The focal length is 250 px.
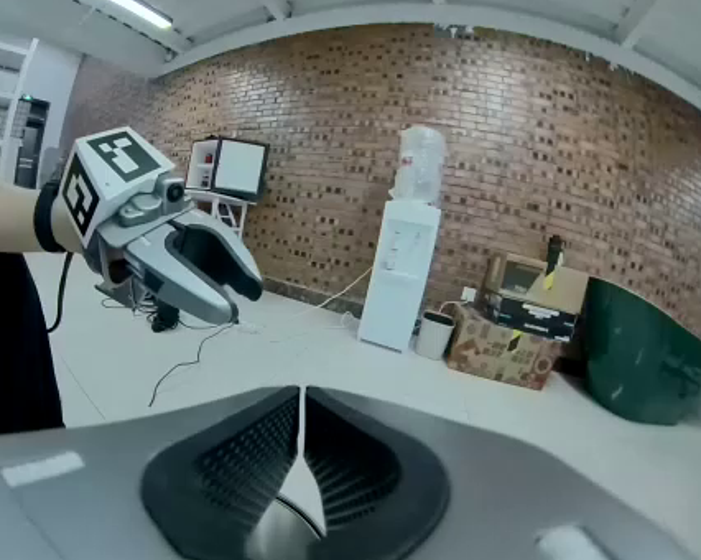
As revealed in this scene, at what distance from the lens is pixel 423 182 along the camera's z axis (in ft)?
4.371

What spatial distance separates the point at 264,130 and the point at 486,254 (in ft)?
6.608

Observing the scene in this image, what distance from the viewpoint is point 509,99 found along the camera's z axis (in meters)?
1.405

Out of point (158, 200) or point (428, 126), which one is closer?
point (158, 200)

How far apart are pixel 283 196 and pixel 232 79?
1436mm

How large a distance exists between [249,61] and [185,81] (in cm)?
99.7

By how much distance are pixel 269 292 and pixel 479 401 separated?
1679mm

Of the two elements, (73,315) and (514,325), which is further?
(514,325)

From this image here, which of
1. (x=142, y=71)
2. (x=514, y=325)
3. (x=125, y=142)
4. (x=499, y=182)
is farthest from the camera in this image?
(x=142, y=71)

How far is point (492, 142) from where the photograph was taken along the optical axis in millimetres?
1493

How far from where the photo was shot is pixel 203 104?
6.474 feet

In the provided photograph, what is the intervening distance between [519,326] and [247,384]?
1.369 meters

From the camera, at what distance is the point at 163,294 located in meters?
0.152

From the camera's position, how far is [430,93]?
152.6cm

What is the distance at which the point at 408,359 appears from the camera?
4.496 ft

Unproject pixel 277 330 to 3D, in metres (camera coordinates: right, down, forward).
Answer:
(-0.412, 0.292, 1.361)

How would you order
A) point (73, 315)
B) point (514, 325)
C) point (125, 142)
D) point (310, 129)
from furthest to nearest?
point (310, 129) > point (514, 325) > point (73, 315) > point (125, 142)

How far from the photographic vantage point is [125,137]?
5.61 inches

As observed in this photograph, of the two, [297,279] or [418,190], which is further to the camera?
[297,279]

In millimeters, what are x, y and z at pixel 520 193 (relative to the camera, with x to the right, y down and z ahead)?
(1165, -556, 1506)

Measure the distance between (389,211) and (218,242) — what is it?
122.4 centimetres

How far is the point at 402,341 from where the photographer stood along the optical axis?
1.424 m

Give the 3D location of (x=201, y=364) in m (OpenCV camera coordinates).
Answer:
(-0.579, 0.349, 0.848)
